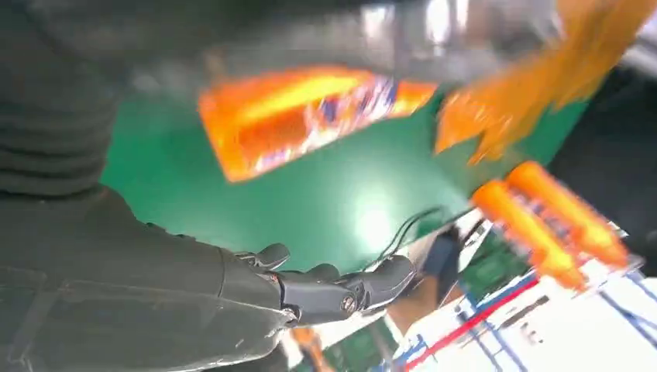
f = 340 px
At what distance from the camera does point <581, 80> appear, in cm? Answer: Point <581, 80> is at a depth of 63.4 cm.
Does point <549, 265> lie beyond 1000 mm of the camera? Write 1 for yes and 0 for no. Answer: 0
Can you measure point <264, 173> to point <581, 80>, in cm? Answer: Measured point to point, point <264, 173> and point <581, 80> are 63.2 cm apart.
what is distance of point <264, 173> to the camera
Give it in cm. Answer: Measured from the camera, point <264, 173> is 41.8 cm away.
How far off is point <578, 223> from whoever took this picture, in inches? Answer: Point <578, 223> lies at roughly 27.6 in from the camera.
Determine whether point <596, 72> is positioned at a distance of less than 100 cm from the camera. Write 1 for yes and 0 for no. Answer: 1
